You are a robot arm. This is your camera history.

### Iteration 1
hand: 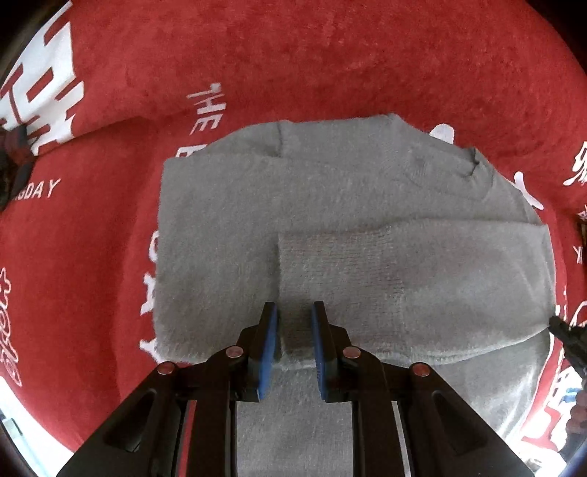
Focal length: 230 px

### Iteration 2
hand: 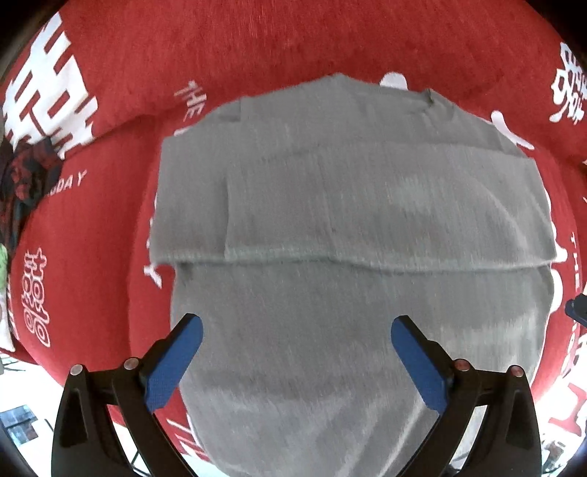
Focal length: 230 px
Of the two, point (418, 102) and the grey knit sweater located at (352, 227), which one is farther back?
point (418, 102)

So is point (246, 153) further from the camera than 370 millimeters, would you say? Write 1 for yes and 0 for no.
0

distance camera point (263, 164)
168 millimeters

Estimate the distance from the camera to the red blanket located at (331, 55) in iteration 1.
125 millimeters

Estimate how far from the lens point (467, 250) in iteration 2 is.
142 millimeters

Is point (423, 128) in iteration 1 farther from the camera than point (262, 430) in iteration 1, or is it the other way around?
point (423, 128) in iteration 1

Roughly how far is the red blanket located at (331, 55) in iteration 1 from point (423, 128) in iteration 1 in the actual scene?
138 millimeters

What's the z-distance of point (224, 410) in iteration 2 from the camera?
146 millimeters

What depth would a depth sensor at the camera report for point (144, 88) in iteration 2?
175 millimeters

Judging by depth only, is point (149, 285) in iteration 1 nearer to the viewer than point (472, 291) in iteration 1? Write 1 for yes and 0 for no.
0

